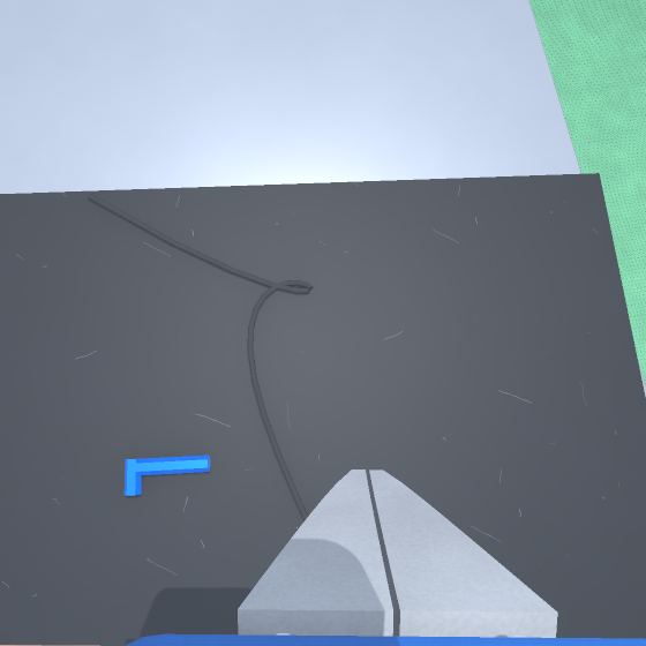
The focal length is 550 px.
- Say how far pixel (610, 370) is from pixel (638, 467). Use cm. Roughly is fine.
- about 5cm
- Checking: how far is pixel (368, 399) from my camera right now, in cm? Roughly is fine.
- about 29cm
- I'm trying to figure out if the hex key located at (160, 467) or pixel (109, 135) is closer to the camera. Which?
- the hex key located at (160, 467)
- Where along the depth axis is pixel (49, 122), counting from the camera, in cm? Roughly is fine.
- about 31cm
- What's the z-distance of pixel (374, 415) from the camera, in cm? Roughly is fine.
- about 29cm
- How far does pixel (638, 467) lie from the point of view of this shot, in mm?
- about 293mm
